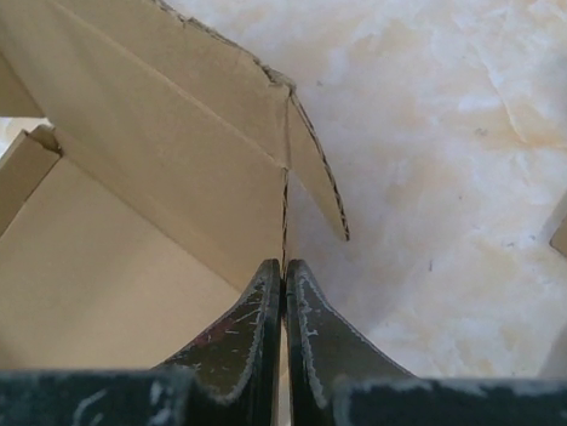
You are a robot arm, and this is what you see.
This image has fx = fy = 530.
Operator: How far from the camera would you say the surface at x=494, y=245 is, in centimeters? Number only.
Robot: 28.0
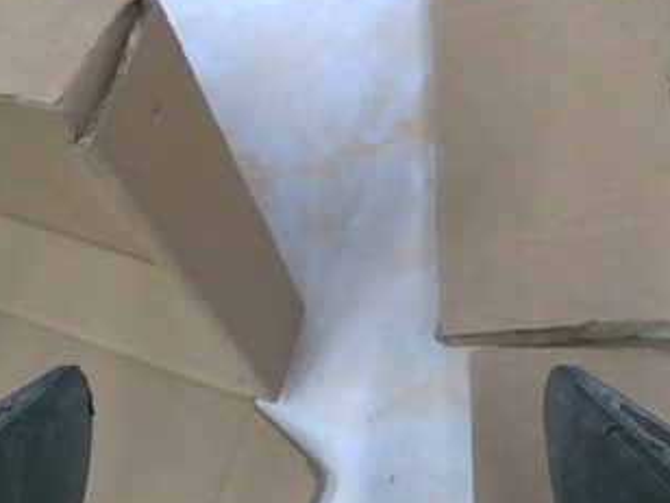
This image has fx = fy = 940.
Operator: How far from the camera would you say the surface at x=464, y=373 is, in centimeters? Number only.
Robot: 25.7
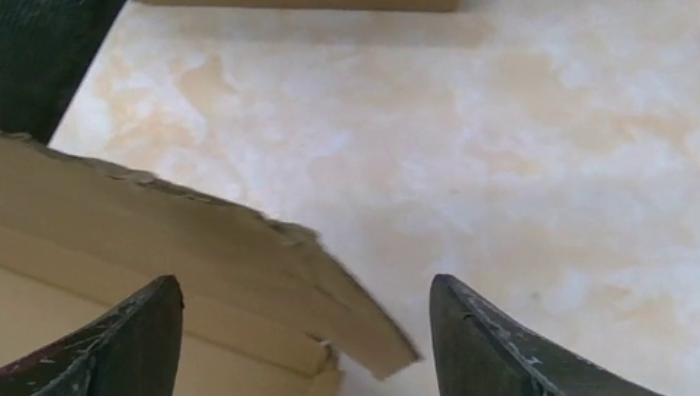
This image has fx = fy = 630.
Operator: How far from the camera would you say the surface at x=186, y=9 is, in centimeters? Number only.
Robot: 36.3
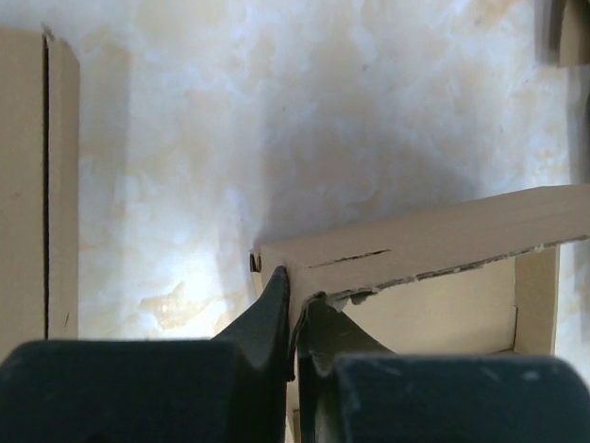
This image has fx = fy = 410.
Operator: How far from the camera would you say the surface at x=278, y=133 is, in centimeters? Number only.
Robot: 26.3
